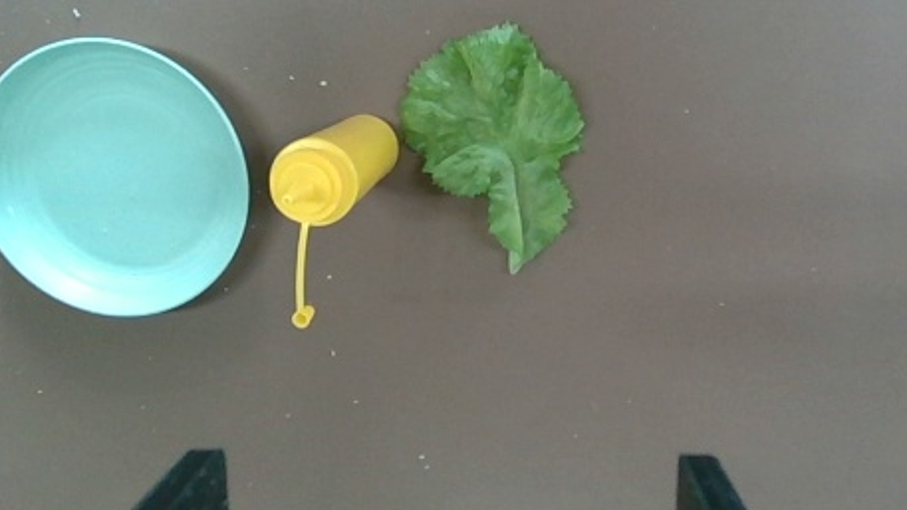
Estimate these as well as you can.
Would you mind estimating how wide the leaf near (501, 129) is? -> 6 inches
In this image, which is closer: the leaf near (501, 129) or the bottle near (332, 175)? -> the bottle
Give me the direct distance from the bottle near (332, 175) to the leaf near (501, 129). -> 6 inches
